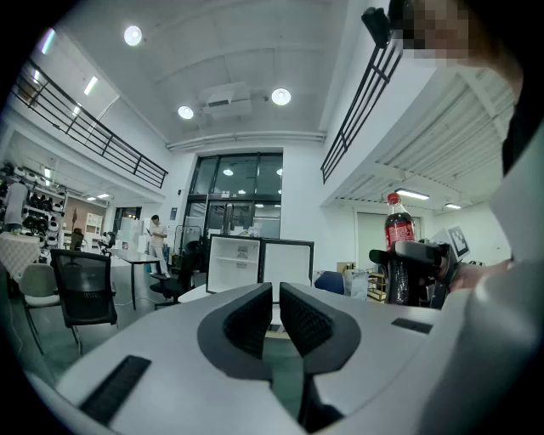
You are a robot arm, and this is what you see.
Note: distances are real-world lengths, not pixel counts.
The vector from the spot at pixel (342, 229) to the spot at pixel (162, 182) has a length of six hundred eighty-one centimetres.
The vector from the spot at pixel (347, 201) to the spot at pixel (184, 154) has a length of six hundred forty-six centimetres.
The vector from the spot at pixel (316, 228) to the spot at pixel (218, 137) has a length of four hundred sixty-one centimetres.
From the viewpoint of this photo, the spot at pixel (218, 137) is four hundred one centimetres away.
